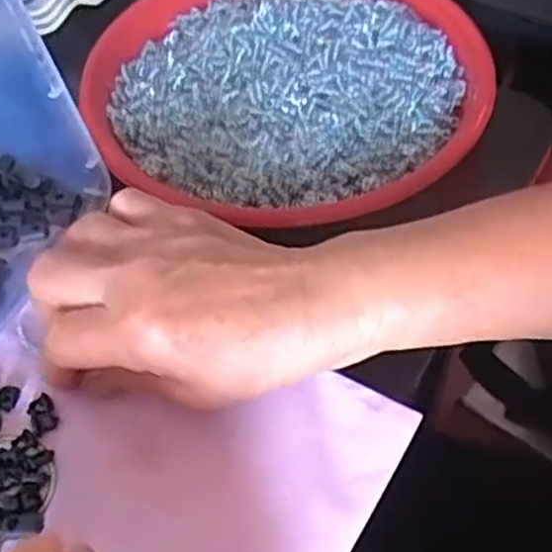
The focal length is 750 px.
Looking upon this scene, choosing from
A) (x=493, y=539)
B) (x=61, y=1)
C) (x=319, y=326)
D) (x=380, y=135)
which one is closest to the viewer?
(x=319, y=326)

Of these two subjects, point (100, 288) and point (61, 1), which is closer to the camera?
point (100, 288)

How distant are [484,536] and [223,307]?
35.8 centimetres

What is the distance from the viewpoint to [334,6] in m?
0.478

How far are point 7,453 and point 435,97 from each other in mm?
301

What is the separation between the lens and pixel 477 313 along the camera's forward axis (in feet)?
1.063

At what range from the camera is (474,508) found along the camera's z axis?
1.838 feet

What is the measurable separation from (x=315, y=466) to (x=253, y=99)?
0.743ft

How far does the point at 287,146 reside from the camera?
41.9 centimetres

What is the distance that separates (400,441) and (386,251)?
83 mm

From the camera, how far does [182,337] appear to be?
29.3cm

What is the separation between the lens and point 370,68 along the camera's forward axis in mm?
444

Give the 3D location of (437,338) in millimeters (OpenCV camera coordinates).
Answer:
(71, 28, 328)

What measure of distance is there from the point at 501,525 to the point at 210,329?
1.185 ft

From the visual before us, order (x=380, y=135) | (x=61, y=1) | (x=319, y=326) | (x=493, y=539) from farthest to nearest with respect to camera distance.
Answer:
1. (x=493, y=539)
2. (x=61, y=1)
3. (x=380, y=135)
4. (x=319, y=326)

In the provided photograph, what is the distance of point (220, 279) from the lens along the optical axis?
0.306m

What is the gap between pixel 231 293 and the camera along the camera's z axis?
1.003ft

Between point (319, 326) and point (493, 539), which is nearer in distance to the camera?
point (319, 326)

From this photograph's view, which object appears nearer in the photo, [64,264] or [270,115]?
[64,264]

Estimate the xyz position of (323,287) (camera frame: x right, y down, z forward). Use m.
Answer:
(0.020, 0.005, 0.312)

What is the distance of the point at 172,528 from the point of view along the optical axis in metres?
0.307

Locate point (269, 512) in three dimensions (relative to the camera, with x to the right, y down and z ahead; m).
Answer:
(-0.003, 0.099, 0.314)
